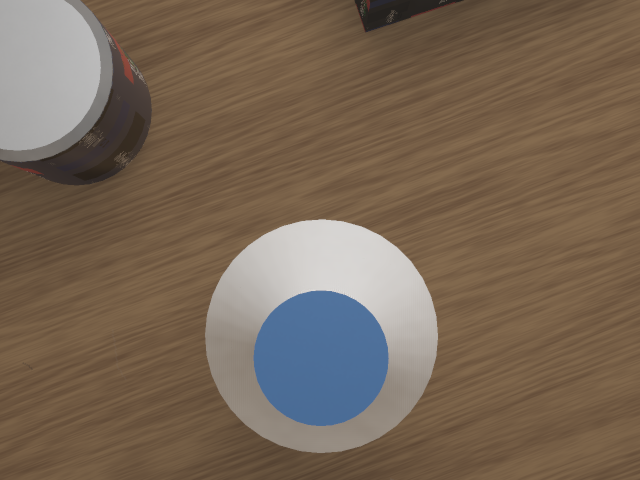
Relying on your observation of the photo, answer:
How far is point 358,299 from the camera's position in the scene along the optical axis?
12.16 inches

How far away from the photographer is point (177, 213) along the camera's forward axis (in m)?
0.55

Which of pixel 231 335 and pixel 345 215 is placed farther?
pixel 345 215

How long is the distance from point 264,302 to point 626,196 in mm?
287

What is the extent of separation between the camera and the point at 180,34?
551mm

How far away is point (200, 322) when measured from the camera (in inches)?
21.46

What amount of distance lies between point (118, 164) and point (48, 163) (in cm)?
7.4

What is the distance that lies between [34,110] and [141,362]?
156 mm

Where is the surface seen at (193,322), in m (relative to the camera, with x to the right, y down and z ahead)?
(-0.063, 0.041, 0.545)

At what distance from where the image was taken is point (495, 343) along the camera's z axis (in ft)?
1.78

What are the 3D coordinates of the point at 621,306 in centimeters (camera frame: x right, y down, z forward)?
(14.9, 3.3, 54.5)

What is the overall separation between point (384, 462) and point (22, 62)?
256 millimetres

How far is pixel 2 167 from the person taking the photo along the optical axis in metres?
0.55

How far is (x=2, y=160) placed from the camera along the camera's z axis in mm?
445

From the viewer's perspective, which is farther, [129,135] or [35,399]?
[35,399]

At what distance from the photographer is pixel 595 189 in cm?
54.7

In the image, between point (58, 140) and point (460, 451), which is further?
point (460, 451)
